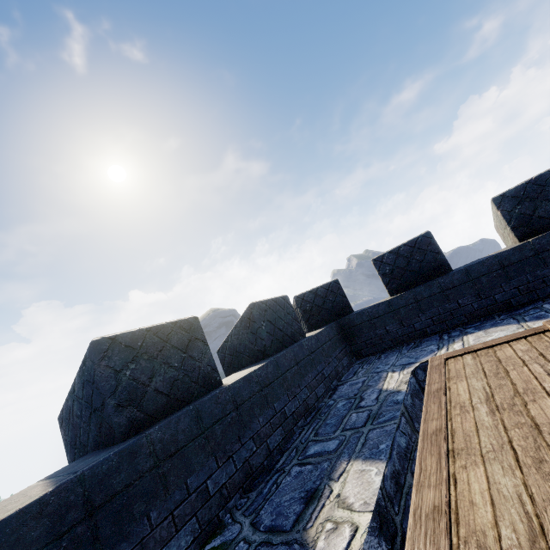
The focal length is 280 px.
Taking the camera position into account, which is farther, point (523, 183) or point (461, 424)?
point (523, 183)

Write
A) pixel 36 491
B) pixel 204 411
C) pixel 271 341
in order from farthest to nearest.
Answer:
1. pixel 271 341
2. pixel 204 411
3. pixel 36 491

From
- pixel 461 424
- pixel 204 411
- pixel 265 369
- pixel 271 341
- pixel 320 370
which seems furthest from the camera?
pixel 320 370

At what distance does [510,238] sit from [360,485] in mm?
5698

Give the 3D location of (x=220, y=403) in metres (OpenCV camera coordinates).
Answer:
(-0.61, 1.43, 3.07)

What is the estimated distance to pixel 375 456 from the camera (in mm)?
2461

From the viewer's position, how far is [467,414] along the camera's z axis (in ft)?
8.11

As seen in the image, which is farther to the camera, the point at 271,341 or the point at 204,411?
the point at 271,341

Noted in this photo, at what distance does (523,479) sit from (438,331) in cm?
440

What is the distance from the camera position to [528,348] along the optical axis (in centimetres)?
322

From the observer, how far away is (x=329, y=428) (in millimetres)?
3471

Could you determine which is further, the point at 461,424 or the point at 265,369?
the point at 265,369

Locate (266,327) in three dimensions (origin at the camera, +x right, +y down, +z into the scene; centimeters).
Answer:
(-14, 93, 483)

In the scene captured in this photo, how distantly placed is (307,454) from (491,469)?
1.82 meters

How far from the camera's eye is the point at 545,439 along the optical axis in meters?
1.83

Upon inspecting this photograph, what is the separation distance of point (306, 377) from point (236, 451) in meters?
1.89

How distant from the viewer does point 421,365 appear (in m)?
4.37

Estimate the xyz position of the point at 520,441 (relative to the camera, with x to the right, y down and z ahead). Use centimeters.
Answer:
(170, 115, 190)

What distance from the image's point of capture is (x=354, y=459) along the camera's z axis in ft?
8.41

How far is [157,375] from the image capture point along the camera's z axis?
295 centimetres

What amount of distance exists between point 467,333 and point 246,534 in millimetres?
4531

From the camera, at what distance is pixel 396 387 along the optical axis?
12.6ft

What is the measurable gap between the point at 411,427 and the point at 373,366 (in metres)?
2.28
